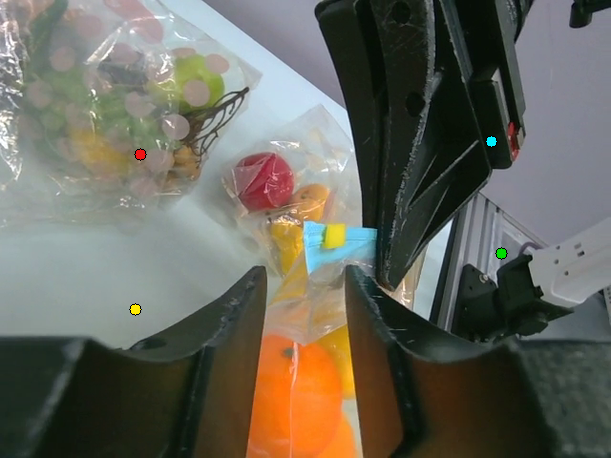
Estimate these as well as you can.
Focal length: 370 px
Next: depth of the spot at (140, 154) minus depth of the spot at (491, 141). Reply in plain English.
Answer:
It's 209 mm deeper.
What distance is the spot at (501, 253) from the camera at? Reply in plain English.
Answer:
Estimated at 706 mm.
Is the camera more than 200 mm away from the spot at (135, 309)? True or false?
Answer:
True
